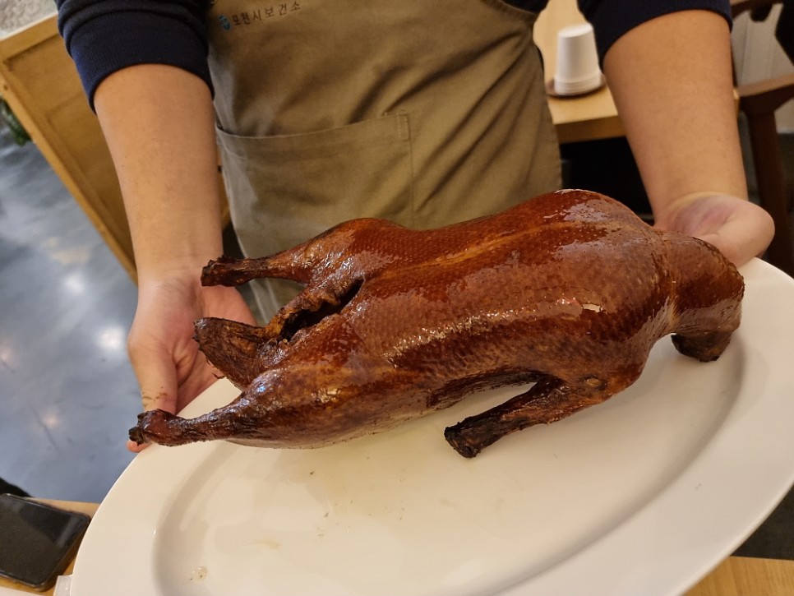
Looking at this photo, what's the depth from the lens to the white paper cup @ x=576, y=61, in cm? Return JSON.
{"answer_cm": 88.0}
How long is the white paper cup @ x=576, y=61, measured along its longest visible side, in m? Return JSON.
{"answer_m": 0.080}
